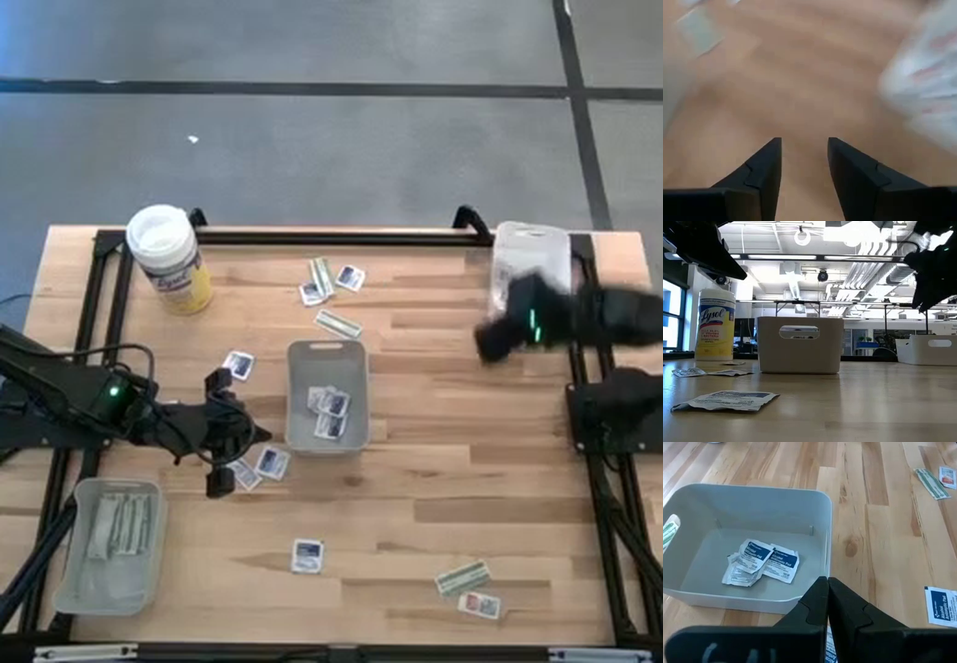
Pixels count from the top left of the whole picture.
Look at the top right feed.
Give the horizontal offset in the image from the fingertips to the tray at (935, 92). A rough figure will do. Answer: right: 157mm
How much more must the gripper move forward for its fingers to be level with the tray at (935, 92)? A rough figure will do. Answer: around 122mm
